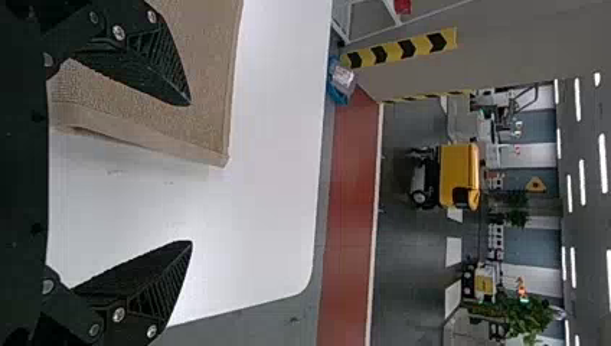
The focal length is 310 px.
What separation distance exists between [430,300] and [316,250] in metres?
3.57

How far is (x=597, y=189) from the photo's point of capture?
713.6 centimetres

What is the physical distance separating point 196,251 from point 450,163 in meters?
3.88

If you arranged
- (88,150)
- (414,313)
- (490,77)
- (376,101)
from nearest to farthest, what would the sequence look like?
(88,150) < (490,77) < (376,101) < (414,313)

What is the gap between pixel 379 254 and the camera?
3.13 m

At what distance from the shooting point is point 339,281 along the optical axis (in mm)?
2397

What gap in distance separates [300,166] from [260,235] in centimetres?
13.2

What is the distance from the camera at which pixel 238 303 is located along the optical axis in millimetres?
374

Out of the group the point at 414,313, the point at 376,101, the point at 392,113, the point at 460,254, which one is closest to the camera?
the point at 376,101

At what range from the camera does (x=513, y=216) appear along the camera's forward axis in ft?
41.35

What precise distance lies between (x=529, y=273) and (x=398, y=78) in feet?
44.05

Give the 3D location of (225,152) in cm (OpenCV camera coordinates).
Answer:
(-9.3, -2.1, 34.4)

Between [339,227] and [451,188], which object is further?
[451,188]

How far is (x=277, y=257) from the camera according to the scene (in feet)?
1.43

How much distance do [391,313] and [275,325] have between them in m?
2.11

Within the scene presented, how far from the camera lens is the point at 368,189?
114.61 inches

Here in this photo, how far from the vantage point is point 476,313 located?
23.697ft

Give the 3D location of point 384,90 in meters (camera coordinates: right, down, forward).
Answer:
(0.630, -0.696, 2.666)

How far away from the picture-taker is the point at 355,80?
219.8cm

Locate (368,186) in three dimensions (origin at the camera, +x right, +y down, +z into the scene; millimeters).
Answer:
(539, 140, 2912)

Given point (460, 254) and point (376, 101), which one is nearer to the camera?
point (376, 101)

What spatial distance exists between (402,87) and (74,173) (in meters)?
2.61
